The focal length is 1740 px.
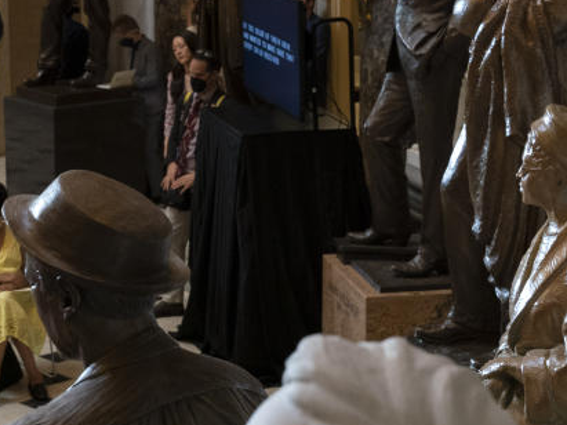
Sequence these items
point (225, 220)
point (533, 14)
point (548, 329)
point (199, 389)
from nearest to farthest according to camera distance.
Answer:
1. point (199, 389)
2. point (548, 329)
3. point (533, 14)
4. point (225, 220)

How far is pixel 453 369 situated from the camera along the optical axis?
4.68 ft

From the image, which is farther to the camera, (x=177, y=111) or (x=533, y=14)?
(x=177, y=111)

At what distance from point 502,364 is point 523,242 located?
204cm

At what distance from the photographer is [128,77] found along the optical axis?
13383mm

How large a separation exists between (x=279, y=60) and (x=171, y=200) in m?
1.51

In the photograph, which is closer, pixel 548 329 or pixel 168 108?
pixel 548 329

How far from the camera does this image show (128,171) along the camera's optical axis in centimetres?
1307

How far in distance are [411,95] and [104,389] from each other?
518 centimetres

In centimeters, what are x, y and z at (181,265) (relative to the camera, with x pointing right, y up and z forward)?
(-19, -10, 316)

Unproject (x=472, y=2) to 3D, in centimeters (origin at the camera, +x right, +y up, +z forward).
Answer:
(70, 78, 650)

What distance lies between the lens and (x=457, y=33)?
6940mm

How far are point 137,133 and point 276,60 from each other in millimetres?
3684

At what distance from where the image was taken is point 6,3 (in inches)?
616

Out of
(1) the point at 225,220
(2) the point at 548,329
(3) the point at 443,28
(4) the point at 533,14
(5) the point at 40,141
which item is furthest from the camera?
(5) the point at 40,141

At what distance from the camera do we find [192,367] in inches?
123

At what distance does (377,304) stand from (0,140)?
7995mm

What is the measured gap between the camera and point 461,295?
7418 millimetres

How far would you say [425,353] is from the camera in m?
1.47

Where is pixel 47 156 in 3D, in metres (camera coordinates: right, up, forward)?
(-1.73, 0.41, 12.70)

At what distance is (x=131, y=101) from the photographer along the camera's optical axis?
13.0 m

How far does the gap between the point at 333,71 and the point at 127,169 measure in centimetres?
205

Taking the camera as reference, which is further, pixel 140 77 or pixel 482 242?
pixel 140 77
